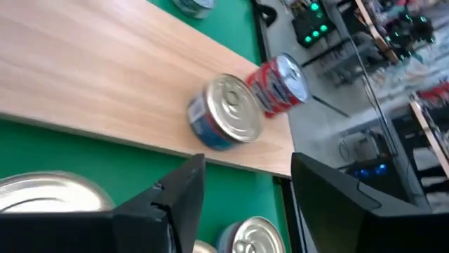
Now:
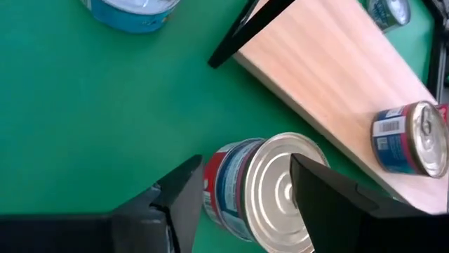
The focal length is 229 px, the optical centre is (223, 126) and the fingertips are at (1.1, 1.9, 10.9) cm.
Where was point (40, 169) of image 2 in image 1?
out of view
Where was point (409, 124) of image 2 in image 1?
[207, 103]
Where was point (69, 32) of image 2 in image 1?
out of view
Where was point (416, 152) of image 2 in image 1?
[222, 125]
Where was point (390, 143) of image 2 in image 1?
[203, 125]
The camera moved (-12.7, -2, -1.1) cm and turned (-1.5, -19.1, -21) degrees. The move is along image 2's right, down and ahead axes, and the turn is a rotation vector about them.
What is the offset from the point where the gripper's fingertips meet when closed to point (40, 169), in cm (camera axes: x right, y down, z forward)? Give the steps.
Match in image 1: out of view, so can't triangulate
Depth ~ 15.4 cm
Right of the camera ~ -12.5 cm
Down from the camera ~ 3.0 cm
From the fingertips = (right, down, depth) - fingertips = (-12.5, 3.0, 15.4) - (1.1, 1.9, 10.9) = (-13.6, 1.1, 4.5) cm
Between the fingers? no
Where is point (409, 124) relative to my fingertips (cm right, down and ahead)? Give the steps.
Match in image 1: (207, 103)
Lens distortion: small
Corrected for the turn = (207, 103) rotated by (1.5, 19.1, 21) degrees = (294, 106)
Shift in x = 294 - 409 = -115 px
Pixels from centre = 294 - 223 = 71 px
Depth = (focal length * move right - pixels from centre * move ahead) / shift = (229 * (-12.7) - 71 * (-1.1)) / (-115) = (-2908.3 - (-78.1)) / (-115) = -2830.2 / (-115) = 24.6 cm
Right of the camera ~ 20.3 cm
Down from the camera ~ -0.1 cm
From the fingertips = (right, down, depth) - fingertips = (20.3, -0.1, 24.6) - (1.1, 1.9, 10.9) = (19.2, -2.0, 13.7) cm
Between the fingers? no
